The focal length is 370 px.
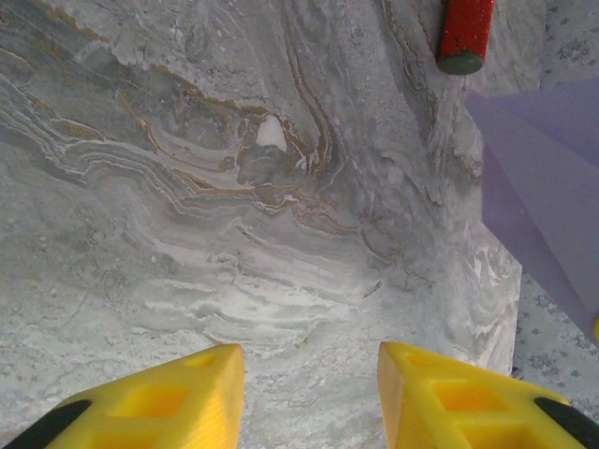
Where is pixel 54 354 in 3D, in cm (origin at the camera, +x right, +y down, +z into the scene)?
(-9.1, 4.7, 13.2)

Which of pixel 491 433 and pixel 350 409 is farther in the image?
pixel 350 409

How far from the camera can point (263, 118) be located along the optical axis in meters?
0.193

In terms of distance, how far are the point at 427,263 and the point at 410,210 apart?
6.5cm

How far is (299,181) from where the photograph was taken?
21.7 cm

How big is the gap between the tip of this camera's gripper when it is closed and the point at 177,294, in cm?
9.4

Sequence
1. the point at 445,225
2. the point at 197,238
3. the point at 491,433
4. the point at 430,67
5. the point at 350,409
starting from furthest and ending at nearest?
the point at 445,225 > the point at 430,67 > the point at 350,409 > the point at 197,238 > the point at 491,433

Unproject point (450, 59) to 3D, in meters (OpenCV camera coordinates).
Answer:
(0.129, -0.146, 0.320)

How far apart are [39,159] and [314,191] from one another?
0.141 metres

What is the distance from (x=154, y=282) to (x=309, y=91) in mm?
137

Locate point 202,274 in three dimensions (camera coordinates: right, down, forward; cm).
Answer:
(-4.8, 2.4, 17.5)

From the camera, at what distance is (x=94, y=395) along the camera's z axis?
0.066 metres

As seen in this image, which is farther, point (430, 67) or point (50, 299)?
point (430, 67)

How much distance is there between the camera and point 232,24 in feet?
0.576

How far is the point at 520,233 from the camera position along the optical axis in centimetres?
27.9

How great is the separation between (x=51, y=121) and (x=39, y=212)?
32 millimetres

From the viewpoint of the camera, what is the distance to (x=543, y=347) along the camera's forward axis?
2.184ft

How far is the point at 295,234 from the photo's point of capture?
0.714ft

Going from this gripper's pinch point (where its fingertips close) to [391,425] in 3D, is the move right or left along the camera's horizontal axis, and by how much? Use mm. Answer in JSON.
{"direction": "right", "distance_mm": 18}

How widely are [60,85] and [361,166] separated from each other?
18.4 cm

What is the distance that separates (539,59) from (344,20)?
53.7cm

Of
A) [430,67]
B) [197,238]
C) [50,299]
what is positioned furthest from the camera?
[430,67]

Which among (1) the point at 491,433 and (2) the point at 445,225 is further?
(2) the point at 445,225

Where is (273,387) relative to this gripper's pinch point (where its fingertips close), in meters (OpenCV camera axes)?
(-0.019, 0.061, 0.122)

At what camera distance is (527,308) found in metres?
0.691

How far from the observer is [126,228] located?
0.148 meters

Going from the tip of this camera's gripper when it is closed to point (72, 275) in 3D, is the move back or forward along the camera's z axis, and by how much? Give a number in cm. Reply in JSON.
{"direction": "forward", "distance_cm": 4.2}
